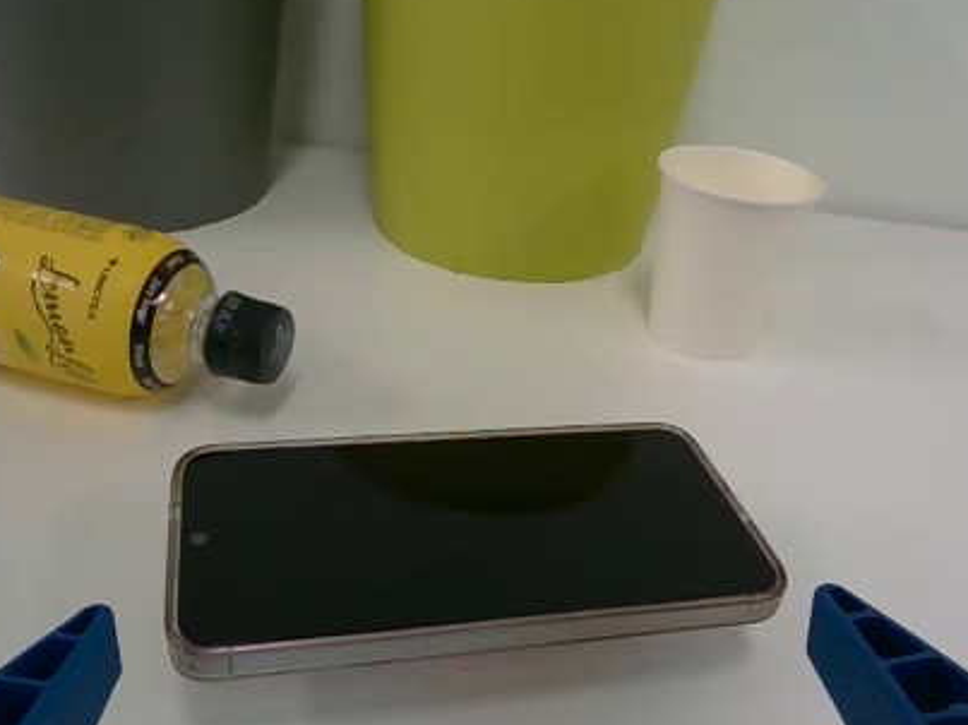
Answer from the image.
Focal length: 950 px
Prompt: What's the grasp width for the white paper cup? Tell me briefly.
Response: That'd be about 5.7 cm.

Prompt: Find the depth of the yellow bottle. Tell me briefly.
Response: About 33.0 cm.

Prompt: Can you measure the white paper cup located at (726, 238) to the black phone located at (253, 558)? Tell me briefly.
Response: Around 24.6 cm.

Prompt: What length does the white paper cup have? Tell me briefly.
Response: My estimate is 9.8 cm.

